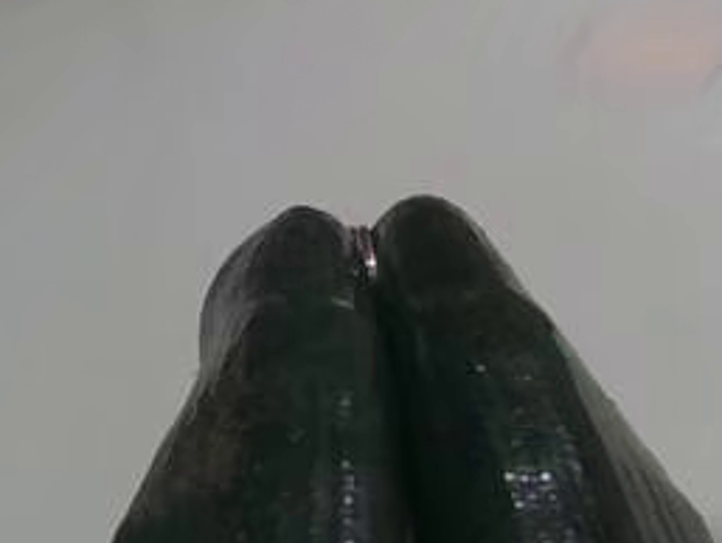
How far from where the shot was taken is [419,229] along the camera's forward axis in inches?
3.58

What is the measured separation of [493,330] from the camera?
73mm

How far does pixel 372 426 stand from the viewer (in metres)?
0.067

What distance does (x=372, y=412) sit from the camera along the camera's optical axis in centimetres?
6.8

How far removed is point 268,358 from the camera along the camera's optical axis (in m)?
0.070

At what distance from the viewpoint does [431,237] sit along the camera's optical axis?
88mm

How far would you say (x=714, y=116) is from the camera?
32.4cm

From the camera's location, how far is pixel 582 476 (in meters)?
0.064

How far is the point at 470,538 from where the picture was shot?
63 mm

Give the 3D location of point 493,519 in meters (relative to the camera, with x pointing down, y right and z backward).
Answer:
(0.013, 0.007, -0.063)
